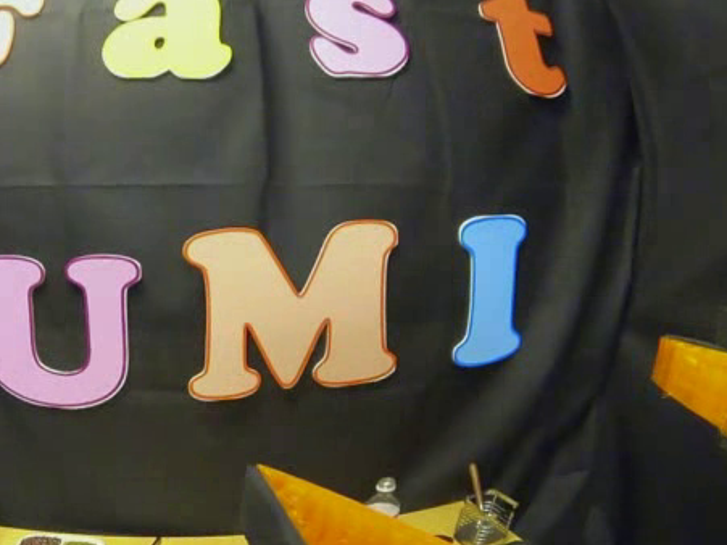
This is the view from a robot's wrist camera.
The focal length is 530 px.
Along the viewing direction, how far away is the point at (29, 445)?
Approximately 0.676 m

How far from the camera would you say the point at (55, 166) is?
Approximately 0.681 m

the depth at the point at (418, 47)?
Approximately 0.867 m

Guess how far the point at (113, 494) is from the lens.
Approximately 0.727 m

How far back from the lens is the point at (348, 74)?
Approximately 0.827 m

What's the depth to the point at (186, 265)?
Approximately 0.741 m

how far between the point at (15, 183) and the point at (29, 445)
Approximately 0.509 m

